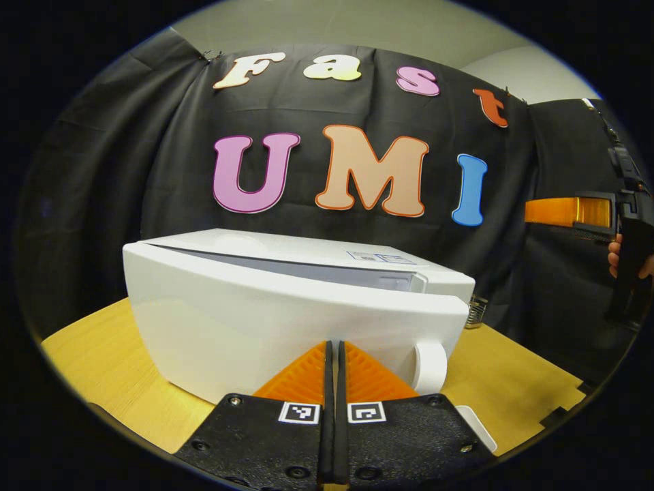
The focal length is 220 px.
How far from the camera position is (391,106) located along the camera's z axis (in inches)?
22.26

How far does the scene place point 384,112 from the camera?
22.39 inches

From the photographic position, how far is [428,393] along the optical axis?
4.14 inches

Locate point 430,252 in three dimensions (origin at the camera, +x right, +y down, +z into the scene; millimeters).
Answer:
(342, 26, 660)

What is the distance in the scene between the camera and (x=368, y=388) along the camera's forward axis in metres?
0.08

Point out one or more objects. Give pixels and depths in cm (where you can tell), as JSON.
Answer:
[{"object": "white microwave", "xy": [281, 306], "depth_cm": 13.6}, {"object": "table", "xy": [96, 361]}]

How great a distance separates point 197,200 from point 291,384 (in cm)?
74.3

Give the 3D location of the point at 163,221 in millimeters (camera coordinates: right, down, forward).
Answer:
(-609, -103, 642)

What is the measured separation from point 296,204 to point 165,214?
0.51m

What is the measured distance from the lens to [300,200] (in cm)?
60.7

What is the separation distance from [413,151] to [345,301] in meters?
0.63

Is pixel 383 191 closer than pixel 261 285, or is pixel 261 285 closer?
pixel 261 285

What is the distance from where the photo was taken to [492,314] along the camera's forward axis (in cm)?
71.7

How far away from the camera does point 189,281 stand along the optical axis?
13.7 centimetres

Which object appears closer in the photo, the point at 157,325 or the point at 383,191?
the point at 157,325

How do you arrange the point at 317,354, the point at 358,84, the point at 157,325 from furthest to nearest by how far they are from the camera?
the point at 358,84
the point at 157,325
the point at 317,354

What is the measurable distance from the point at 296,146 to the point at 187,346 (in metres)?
0.61

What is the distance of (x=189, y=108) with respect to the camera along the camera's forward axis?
593mm
